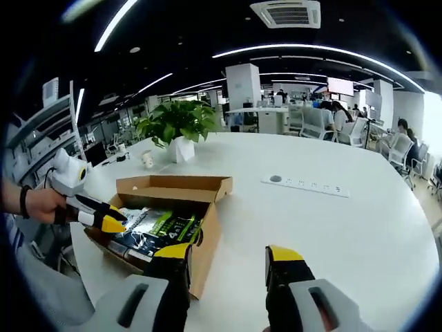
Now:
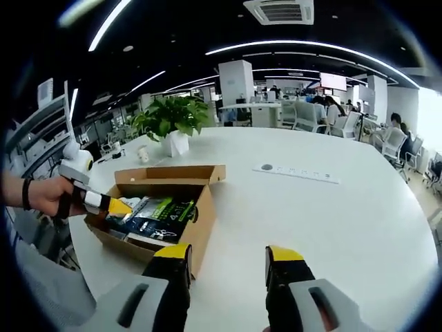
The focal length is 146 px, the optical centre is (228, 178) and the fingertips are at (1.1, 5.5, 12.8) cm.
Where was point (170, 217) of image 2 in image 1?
[169, 235]
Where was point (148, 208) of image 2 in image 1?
[147, 222]
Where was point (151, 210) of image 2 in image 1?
[150, 225]
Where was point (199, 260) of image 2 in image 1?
[202, 279]
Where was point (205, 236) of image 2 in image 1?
[209, 255]
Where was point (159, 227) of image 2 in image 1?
[157, 246]
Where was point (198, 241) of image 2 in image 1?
[202, 262]
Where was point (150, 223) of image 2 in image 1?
[148, 239]
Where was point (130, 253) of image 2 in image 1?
[129, 268]
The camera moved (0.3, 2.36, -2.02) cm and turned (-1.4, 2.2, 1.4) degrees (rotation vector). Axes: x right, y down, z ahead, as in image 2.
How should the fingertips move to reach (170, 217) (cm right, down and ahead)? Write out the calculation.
In image 1: (169, 235)
Lens distortion: too large to triangulate
Depth by eye ≈ 24.1 cm
Right of the camera ≈ -10.3 cm
Down from the camera ≈ 7.1 cm
From the fingertips = (right, down, depth) - fingertips = (-10.3, 7.1, 24.1) - (1.1, 5.5, 12.8) = (-11.4, 1.6, 11.3) cm
Between the fingers? no
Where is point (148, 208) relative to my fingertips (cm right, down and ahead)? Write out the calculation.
In image 1: (147, 222)
Lens distortion: too large to triangulate
Depth by eye ≈ 26.7 cm
Right of the camera ≈ -16.4 cm
Down from the camera ≈ 6.2 cm
From the fingertips = (right, down, depth) - fingertips = (-16.4, 6.2, 26.7) - (1.1, 5.5, 12.8) = (-17.5, 0.7, 13.9) cm
Between the fingers? no
